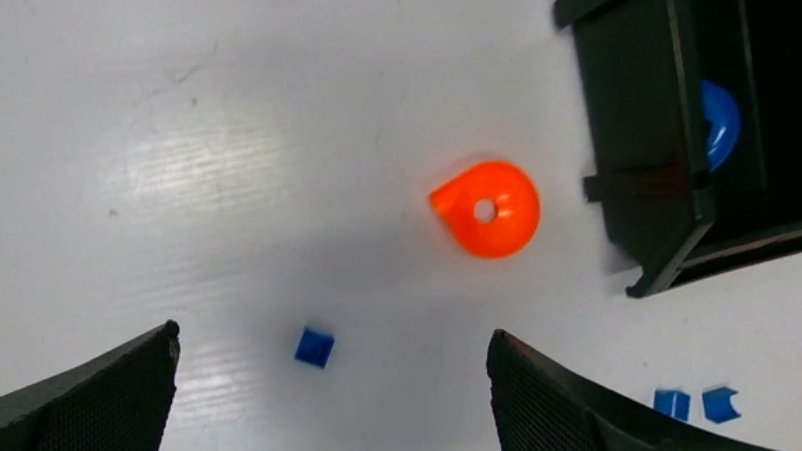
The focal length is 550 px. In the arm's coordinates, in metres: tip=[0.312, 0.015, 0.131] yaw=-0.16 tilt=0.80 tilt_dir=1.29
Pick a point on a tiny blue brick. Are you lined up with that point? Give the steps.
Tiny blue brick: at (314, 346)
Where the gripper would land if lowered straight down: (309, 284)
Gap right in the picture ≈ 0.003 m
Gap up in the picture ≈ -0.031 m
Picture right, in the arm's axes = (cos(yaw), sin(yaw)) = (cos(-0.16), sin(-0.16)) = (0.987, -0.159)
Picture up, in the arm's axes = (-sin(yaw), cos(yaw)) = (0.159, 0.987)
Move = gap right × picture right + gap up × picture up = 0.003 × (0.987, -0.159) + (-0.031) × (0.159, 0.987) = (-0.002, -0.031) m
Goal = tip + move = (0.312, 0.015) + (-0.002, -0.031) = (0.310, -0.016) m
Distance to move = √((-0.002)² + (-0.031)²) = 0.031 m
Lined up (within 0.02 m)? 0.031 ≥ 0.02, so no
